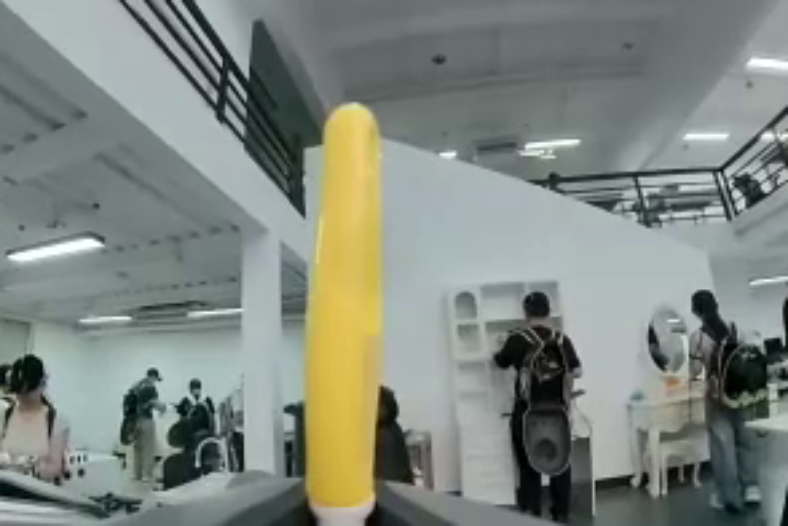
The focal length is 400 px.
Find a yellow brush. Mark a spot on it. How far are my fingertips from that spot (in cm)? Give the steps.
Where the fingertips would meet: pixel (328, 473), depth ≈ 10.7 cm
Yellow brush: pixel (341, 371), depth ≈ 7.7 cm
Forward = object depth - fingertip depth = 7.7 - 10.7 = -3.0 cm
Right of the fingertips ≈ 0.5 cm
Down from the fingertips ≈ -3.6 cm
Total distance = √(forward² + right² + down²) = √((-3.0)² + 0.5² + (-3.6)²) = 4.7 cm
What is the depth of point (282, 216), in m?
3.66
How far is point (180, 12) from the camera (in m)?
2.46
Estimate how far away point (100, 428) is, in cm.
521.9
